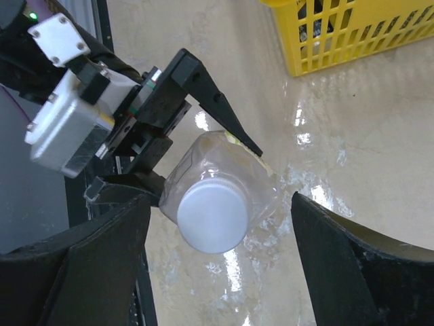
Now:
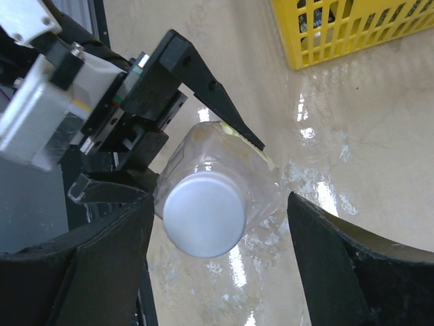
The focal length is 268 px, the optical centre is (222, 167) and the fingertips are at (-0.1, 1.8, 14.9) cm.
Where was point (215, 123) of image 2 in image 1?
[220, 133]
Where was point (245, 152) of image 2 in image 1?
[247, 160]
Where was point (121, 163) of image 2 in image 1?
[129, 166]
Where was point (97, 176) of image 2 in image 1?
[110, 179]
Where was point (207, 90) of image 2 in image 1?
[212, 102]
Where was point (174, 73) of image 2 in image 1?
[184, 87]
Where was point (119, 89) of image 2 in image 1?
[134, 100]
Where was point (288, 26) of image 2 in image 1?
[289, 36]
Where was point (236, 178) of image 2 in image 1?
[239, 184]
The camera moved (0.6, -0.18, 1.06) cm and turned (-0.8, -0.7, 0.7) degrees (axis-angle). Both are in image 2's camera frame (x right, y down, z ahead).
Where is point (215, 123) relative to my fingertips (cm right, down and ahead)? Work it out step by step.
Same point in image 1: (220, 133)
Lens distortion: small
Corrected for the turn = (220, 133) rotated by (0.8, 0.7, -0.7) degrees = (223, 129)
Shift in x = 223 - 215 = 8 px, too small to triangulate
Depth by eye ≈ 18.1 cm
Right of the camera = (x - centre x) * depth / focal length = (215 - 222) * 18.1 / 268 = -0.5 cm
Down from the camera = (y - centre y) * depth / focal length = (123 - 167) * 18.1 / 268 = -3.0 cm
Offset = (right, down, depth) - fingertips = (-0.5, -3.0, 18.1) - (-0.1, 1.8, 14.9) = (-0.4, -4.8, 3.2) cm
Between the fingers? no
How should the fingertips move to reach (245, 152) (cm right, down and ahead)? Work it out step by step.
Same point in image 1: (247, 160)
Lens distortion: small
Corrected for the turn = (247, 160) rotated by (0.8, 0.7, -0.7) degrees = (250, 156)
Shift in x = 250 - 245 = 5 px, too small to triangulate
Depth by eye ≈ 17.5 cm
Right of the camera = (x - centre x) * depth / focal length = (245 - 222) * 17.5 / 268 = 1.5 cm
Down from the camera = (y - centre y) * depth / focal length = (152 - 167) * 17.5 / 268 = -1.0 cm
Offset = (right, down, depth) - fingertips = (1.5, -1.0, 17.5) - (-0.1, 1.8, 14.9) = (1.6, -2.8, 2.6) cm
Between the fingers? no
